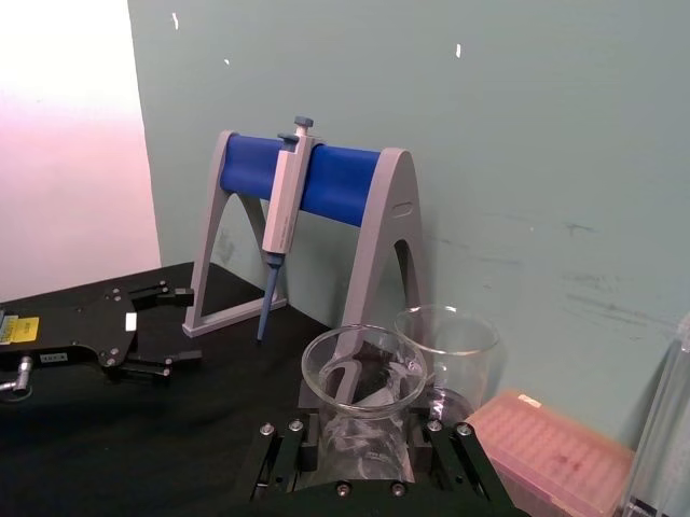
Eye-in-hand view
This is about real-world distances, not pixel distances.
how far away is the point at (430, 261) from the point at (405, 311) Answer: roughly 0.075 m
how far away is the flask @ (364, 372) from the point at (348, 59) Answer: roughly 0.424 m
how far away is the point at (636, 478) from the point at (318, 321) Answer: roughly 0.413 m
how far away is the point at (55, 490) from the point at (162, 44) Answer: roughly 0.791 m
